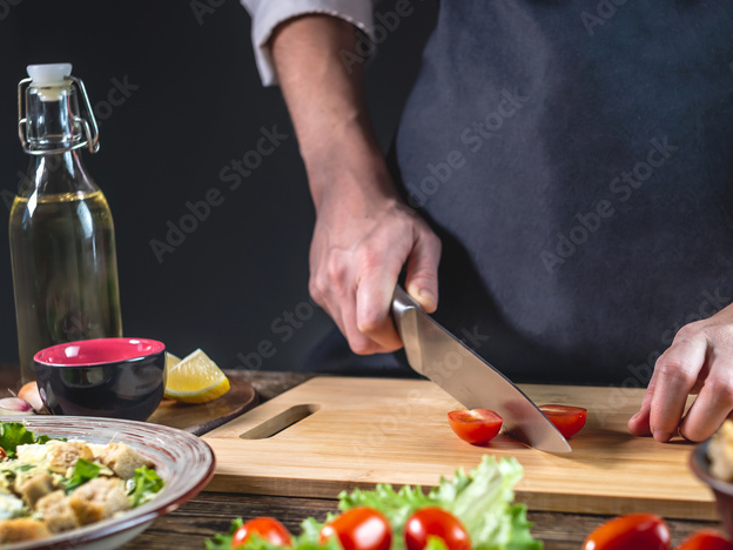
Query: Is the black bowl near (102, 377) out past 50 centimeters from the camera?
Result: Yes.
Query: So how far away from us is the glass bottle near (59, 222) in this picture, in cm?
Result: 88.6 centimeters.
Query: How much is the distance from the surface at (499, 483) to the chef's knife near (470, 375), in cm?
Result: 20.2 centimeters.
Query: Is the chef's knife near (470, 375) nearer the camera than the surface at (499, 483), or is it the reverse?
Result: The surface at (499, 483).
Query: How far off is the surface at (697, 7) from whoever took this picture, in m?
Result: 0.934 meters.
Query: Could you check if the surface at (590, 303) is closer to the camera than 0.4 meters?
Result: No.
